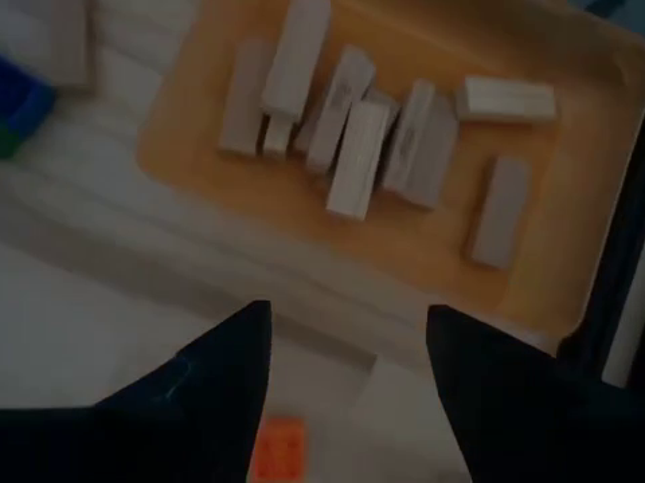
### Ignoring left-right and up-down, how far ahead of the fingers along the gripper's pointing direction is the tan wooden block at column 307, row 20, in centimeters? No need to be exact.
Around 20cm

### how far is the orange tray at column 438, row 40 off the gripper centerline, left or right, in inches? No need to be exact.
3in to the right

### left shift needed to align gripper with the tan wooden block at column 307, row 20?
Yes

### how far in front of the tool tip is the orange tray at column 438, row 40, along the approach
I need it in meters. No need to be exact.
Around 0.24m

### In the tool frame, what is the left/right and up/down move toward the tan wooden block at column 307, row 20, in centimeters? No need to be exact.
2cm to the left / 9cm up

